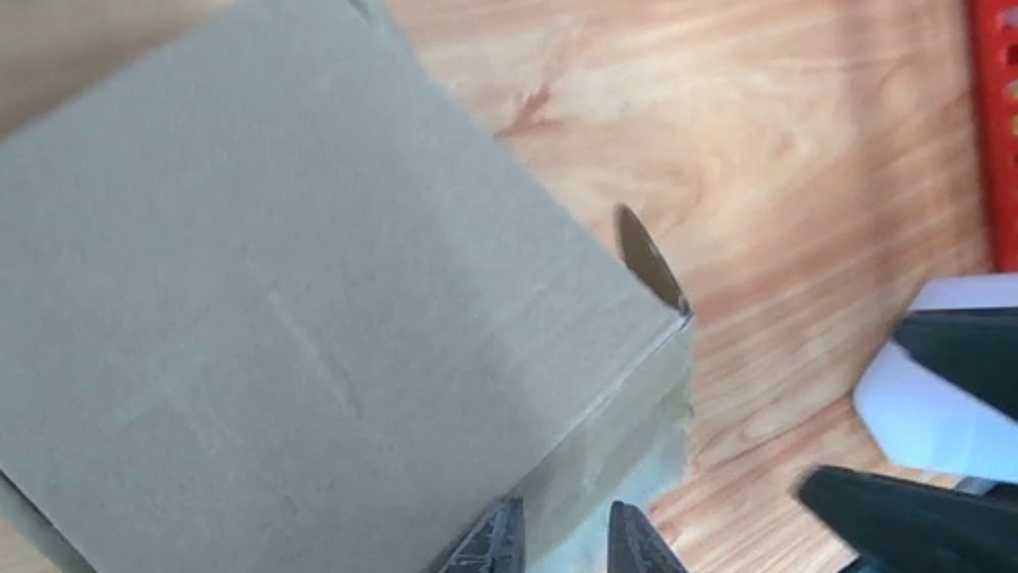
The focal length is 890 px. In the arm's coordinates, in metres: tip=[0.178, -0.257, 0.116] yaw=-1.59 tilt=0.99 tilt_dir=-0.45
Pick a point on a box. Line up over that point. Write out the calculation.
Box: pixel (252, 330)
Spot straight below the gripper: (342, 465)
Offset right in the image ~ -0.044 m
Offset up in the image ~ 0.031 m
Image right, in the arm's axes = (cos(yaw), sin(yaw)) = (cos(-1.59), sin(-1.59)) = (-0.019, -1.000)
Image up, in the arm's axes = (-sin(yaw), cos(yaw)) = (1.000, -0.019)
Move = offset right * image right + offset up * image up = -0.044 * (-0.019, -1.000) + 0.031 * (1.000, -0.019) = (0.032, 0.043) m
Target = tip + move = (0.178, -0.257) + (0.032, 0.043) = (0.210, -0.214) m
Length of the move = sqrt(0.032**2 + 0.043**2) = 0.054 m
Lined up already (within 0.02 m)? 0.054 >= 0.02, so no
